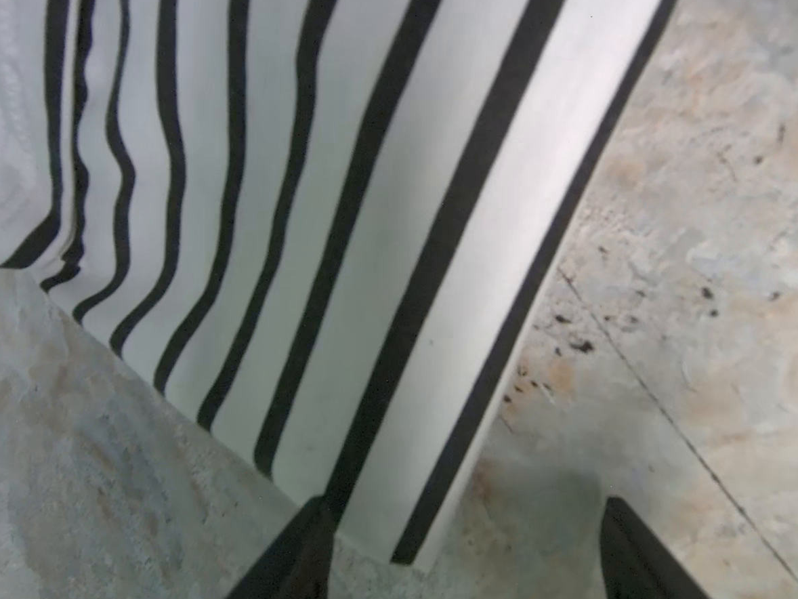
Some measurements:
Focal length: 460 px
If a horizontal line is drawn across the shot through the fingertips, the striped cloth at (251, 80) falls above it.
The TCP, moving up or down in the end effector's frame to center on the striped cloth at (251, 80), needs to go 73 mm up.
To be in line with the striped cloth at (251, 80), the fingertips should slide 53 mm left.
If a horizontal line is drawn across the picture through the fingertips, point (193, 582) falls below it.
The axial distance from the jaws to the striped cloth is 55 mm.
